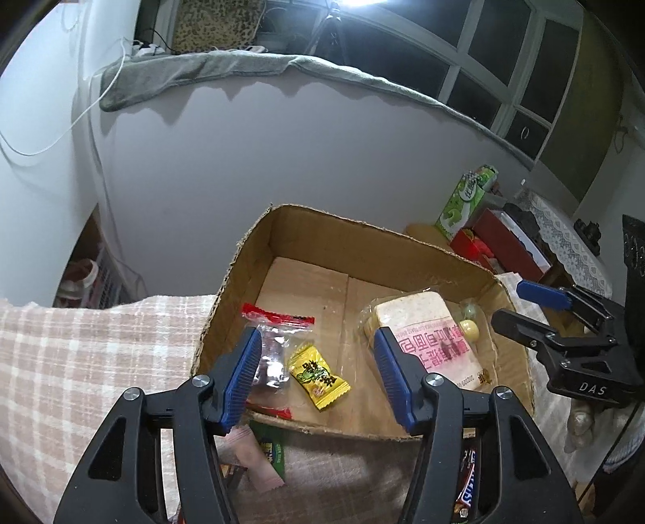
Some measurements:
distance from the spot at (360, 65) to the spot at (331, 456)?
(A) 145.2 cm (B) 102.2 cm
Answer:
A
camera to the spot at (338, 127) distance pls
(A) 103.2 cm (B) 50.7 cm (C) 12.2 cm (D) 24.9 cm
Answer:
B
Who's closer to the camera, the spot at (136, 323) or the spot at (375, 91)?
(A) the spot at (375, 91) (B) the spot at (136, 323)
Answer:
B
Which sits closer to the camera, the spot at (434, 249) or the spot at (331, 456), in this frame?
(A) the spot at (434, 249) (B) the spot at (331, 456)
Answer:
B
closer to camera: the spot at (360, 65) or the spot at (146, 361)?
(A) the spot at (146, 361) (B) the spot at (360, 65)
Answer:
A
